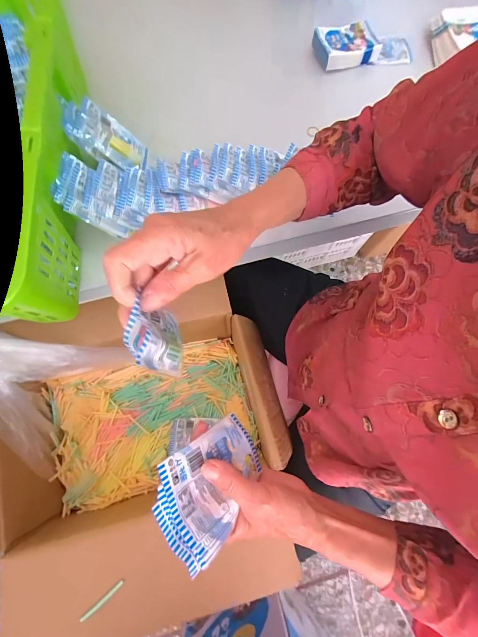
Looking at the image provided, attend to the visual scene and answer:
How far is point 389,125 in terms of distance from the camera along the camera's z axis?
26.3 cm

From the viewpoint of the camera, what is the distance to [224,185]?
16.20 inches

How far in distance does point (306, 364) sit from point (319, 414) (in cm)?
7.4

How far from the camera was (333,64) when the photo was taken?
1.754 ft

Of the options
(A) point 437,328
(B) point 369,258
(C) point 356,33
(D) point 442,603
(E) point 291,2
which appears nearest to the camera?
(A) point 437,328

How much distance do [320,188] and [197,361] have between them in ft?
1.445

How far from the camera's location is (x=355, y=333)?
33.9cm

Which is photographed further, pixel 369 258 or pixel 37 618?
pixel 369 258

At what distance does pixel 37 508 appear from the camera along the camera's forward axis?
1.603 ft

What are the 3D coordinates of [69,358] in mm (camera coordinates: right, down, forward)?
(-272, 64, 460)

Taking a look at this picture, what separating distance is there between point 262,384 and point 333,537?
0.244 metres

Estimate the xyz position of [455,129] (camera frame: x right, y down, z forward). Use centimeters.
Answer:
(14.7, -12.8, 19.5)

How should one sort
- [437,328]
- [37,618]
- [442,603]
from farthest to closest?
1. [37,618]
2. [442,603]
3. [437,328]

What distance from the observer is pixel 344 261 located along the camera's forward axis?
47.95 inches

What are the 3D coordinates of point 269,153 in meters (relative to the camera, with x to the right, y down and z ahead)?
(0.045, -0.245, 0.426)

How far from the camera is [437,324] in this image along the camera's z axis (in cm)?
21.9

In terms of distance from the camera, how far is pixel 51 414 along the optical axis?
0.564 metres

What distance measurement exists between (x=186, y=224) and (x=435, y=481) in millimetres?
275

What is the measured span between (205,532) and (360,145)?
37.0 centimetres

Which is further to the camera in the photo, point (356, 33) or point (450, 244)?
point (356, 33)

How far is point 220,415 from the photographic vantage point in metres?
0.613

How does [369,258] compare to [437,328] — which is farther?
[369,258]

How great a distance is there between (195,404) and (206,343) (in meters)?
0.136
